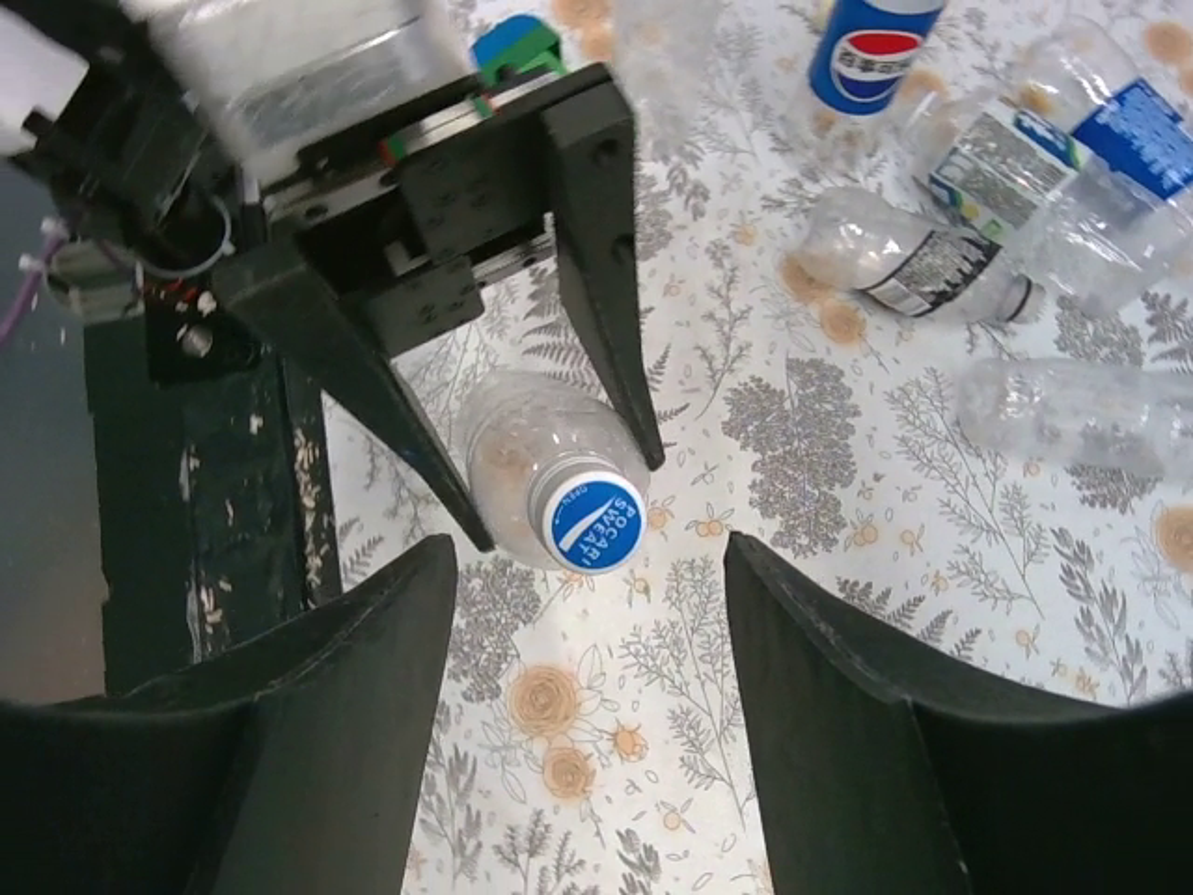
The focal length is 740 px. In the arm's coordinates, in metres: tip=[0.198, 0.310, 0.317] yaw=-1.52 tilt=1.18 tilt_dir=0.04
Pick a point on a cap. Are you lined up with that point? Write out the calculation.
Cap: at (586, 508)
Spot straight below the gripper: (588, 584)
Offset right in the image ≈ 0.000 m
Offset up in the image ≈ 0.019 m
Image right, in the arm's axes = (cos(yaw), sin(yaw)) = (cos(-1.52), sin(-1.52)) = (0.051, -0.999)
Image up, in the arm's axes = (-sin(yaw), cos(yaw)) = (0.999, 0.051)
Move = offset right · image right + offset up · image up = 0.000 · (0.051, -0.999) + 0.019 · (0.999, 0.051) = (0.019, 0.001) m
New position = tip + move = (0.198, 0.310) + (0.019, 0.001) = (0.217, 0.311) m
Length of the move = √(0.019² + 0.001²) = 0.019 m
Lined up (within 0.02 m)? 0.019 < 0.02, so yes
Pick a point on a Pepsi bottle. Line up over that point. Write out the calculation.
Pepsi bottle: at (871, 41)
Spot straight below the gripper: (588, 584)
Offset right in the image ≈ 0.157 m
Offset up in the image ≈ 0.317 m
Image right, in the arm's axes = (cos(yaw), sin(yaw)) = (cos(-1.52), sin(-1.52)) = (0.051, -0.999)
Image up, in the arm's axes = (-sin(yaw), cos(yaw)) = (0.999, 0.051)
Move = offset right · image right + offset up · image up = 0.157 · (0.051, -0.999) + 0.317 · (0.999, 0.051) = (0.325, -0.141) m
New position = tip + move = (0.198, 0.310) + (0.325, -0.141) = (0.523, 0.169) m
Length of the move = √(0.325² + (-0.141)²) = 0.354 m
Lined up already (within 0.02 m)? 0.354 ≥ 0.02, so no
